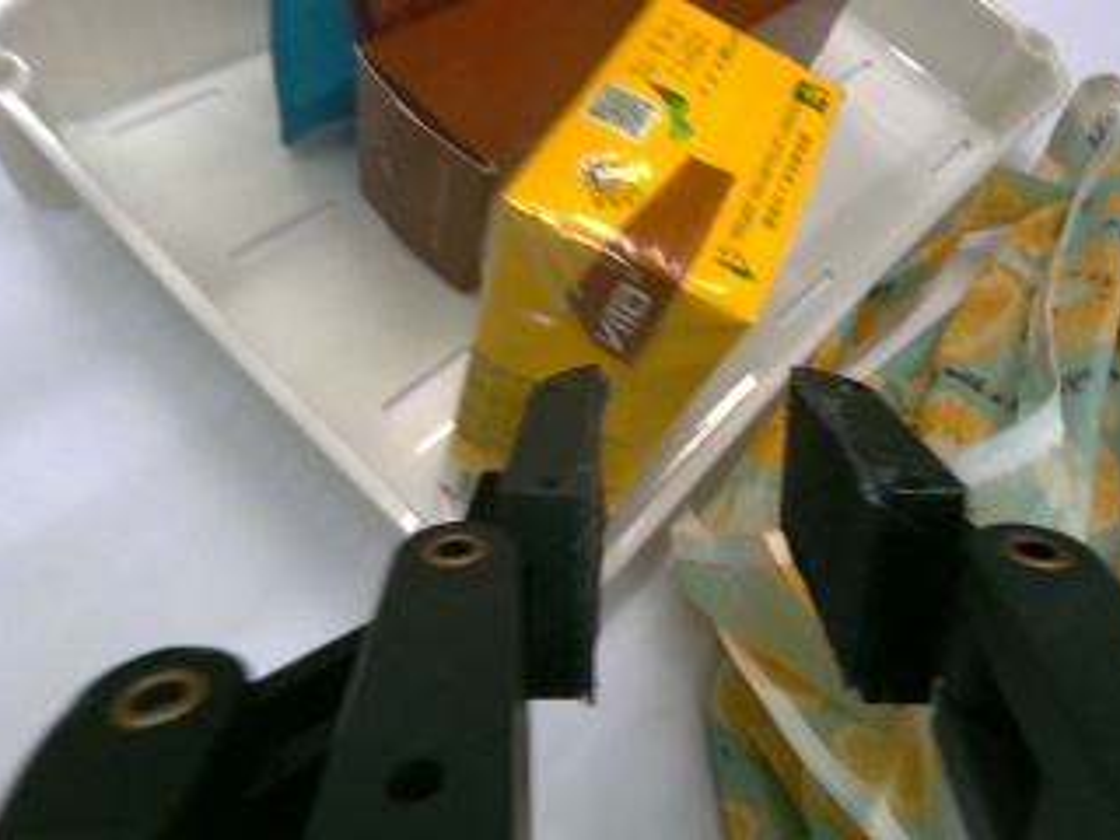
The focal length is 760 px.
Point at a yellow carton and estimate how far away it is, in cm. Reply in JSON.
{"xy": [652, 197], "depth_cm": 11.6}
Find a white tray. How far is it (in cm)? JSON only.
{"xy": [117, 92], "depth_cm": 22.2}
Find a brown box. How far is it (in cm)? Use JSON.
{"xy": [474, 75], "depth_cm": 18.7}
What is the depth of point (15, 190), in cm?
20.4
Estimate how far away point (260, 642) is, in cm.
17.4
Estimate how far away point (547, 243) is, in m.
0.112
